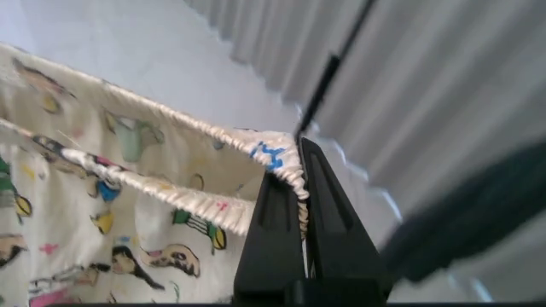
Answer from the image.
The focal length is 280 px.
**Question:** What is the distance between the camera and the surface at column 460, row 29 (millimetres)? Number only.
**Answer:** 995

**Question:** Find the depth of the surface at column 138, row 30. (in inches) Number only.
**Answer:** 75.8

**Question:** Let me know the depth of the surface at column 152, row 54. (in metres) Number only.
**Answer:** 1.790

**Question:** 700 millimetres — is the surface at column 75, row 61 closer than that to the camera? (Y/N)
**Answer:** N

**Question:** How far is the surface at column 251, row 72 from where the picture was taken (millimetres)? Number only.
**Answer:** 1948

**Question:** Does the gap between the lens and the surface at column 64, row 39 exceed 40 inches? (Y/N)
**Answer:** Y

